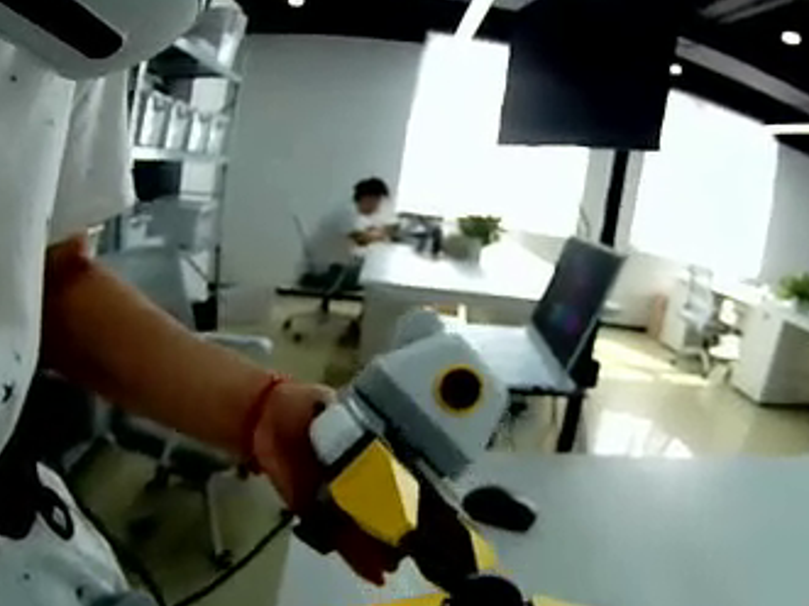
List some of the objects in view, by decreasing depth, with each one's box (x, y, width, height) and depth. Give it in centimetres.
1. white office chair: [672, 266, 69, 113]; 437.2 cm
2. white office chair: [281, 213, 81, 129]; 337.1 cm
3. green potted plant: [445, 215, 58, 46]; 326.6 cm
4. white desk: [359, 242, 193, 120]; 266.8 cm
5. metal shelf: [152, 34, 90, 49]; 194.2 cm
6. white office chair: [100, 244, 174, 323]; 155.0 cm
7. laptop: [457, 237, 166, 159]; 100.8 cm

